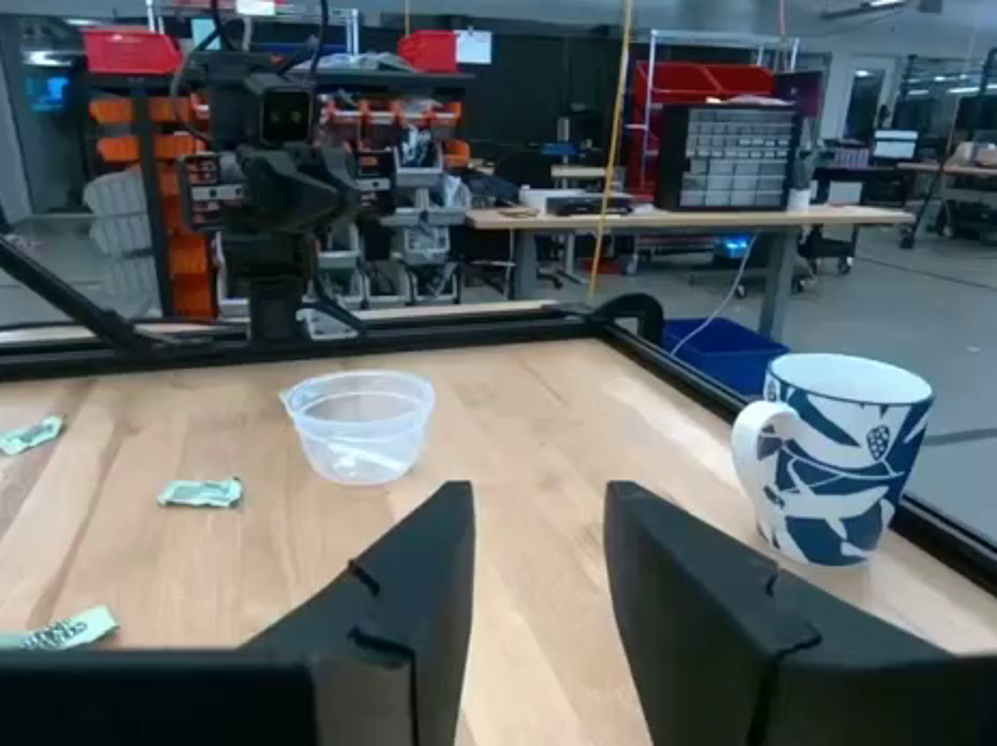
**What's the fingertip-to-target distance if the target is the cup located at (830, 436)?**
~31.1 centimetres

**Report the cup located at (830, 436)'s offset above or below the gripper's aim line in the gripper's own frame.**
9.5 centimetres down

